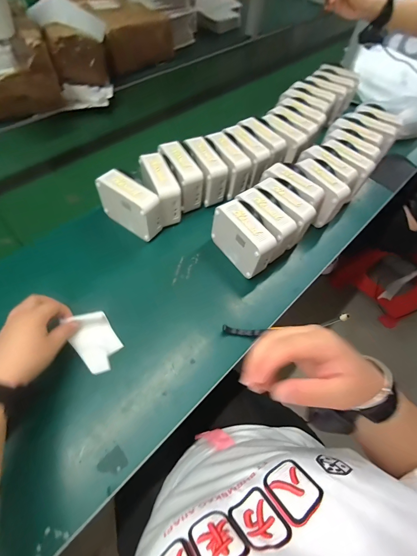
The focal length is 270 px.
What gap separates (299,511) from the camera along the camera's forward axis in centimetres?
23.4

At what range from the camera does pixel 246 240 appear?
18.22 inches

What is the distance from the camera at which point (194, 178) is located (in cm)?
53.0

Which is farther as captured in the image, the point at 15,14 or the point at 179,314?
the point at 15,14

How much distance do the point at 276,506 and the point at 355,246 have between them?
1.119 meters

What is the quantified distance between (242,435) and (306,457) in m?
0.226

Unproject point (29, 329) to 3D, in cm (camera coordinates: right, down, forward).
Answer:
(-23.5, 6.7, 35.1)

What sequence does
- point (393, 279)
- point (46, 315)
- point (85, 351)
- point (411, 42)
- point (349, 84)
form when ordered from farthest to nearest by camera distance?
point (393, 279) → point (411, 42) → point (349, 84) → point (85, 351) → point (46, 315)

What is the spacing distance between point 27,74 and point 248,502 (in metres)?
0.929

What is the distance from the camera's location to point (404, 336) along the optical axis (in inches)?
51.52

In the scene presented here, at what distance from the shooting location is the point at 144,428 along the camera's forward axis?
0.390 meters

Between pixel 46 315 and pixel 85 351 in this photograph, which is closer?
pixel 46 315

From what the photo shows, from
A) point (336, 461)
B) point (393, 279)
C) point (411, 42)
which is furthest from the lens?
point (393, 279)

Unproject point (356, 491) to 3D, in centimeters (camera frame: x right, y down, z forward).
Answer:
(13.2, 19.0, 23.8)

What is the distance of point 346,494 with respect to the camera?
0.234m

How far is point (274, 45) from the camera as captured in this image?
4.481ft

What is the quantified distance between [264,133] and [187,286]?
0.394 m

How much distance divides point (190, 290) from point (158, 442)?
0.815ft

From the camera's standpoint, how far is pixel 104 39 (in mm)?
762

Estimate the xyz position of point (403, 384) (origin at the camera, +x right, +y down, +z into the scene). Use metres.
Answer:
(0.980, 0.535, 1.346)

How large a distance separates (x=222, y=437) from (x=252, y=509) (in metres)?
0.229

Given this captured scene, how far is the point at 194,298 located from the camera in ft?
1.634

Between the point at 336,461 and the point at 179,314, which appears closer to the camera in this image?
the point at 336,461
